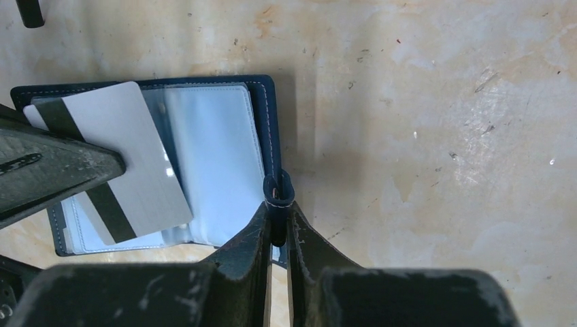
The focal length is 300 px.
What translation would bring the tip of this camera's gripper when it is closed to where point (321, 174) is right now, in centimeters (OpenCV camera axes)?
(2.1, -1.6, 0.3)

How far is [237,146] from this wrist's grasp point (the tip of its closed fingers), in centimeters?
3.8

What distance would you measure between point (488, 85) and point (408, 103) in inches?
1.21

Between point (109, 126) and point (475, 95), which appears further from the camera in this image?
point (109, 126)

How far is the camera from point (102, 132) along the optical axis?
150 millimetres

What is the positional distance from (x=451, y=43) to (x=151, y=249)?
218 millimetres

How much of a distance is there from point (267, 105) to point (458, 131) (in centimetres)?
8.6

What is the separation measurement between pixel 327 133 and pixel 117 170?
11.1 cm

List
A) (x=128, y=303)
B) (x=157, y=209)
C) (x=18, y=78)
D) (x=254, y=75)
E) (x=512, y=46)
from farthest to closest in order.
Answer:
(x=18, y=78) > (x=157, y=209) > (x=254, y=75) > (x=512, y=46) > (x=128, y=303)

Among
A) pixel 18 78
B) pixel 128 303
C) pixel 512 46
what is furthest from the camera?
pixel 18 78

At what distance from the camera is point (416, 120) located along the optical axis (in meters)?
0.130

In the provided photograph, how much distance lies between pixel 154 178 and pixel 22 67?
0.131 meters

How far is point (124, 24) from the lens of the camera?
16.1 centimetres

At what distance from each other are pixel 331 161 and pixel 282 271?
0.058 m

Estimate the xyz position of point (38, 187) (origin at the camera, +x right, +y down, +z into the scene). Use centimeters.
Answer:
(-12.3, 1.1, 14.3)

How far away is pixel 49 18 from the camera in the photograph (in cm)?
17.6

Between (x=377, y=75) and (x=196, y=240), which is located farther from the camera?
(x=196, y=240)

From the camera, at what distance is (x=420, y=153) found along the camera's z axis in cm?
13.4

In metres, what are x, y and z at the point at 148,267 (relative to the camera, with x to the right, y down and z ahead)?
(-0.016, 0.012, 0.033)

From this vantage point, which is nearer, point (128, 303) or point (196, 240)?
point (128, 303)

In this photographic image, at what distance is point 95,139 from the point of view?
0.495ft

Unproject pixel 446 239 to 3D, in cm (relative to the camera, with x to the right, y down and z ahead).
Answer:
(7.7, 3.6, 14.2)

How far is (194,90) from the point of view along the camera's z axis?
0.486 feet

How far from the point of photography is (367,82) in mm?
132

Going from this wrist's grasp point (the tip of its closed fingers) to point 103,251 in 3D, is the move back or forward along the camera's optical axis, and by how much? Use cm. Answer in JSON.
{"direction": "forward", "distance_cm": 3.4}

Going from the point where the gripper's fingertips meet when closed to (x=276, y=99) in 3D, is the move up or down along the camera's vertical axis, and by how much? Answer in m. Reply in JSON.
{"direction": "up", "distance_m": 0.054}

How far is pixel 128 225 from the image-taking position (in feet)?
0.554
